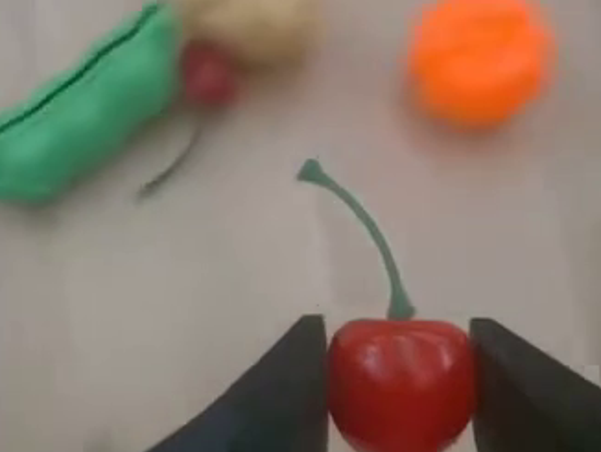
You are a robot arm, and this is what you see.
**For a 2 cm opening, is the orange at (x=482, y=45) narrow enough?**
No

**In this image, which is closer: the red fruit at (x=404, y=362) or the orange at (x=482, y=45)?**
red fruit

